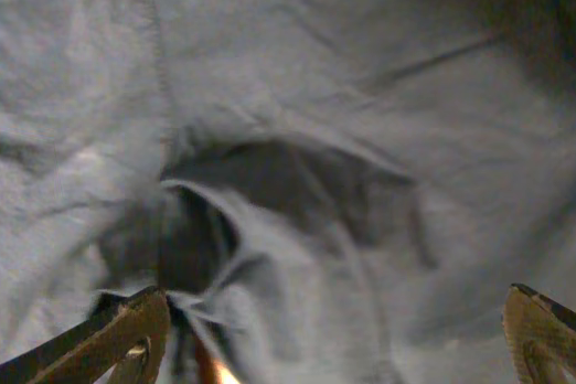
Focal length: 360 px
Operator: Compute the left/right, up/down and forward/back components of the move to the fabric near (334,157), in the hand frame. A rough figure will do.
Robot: 0 centimetres to the right, 0 centimetres up and 12 centimetres forward.
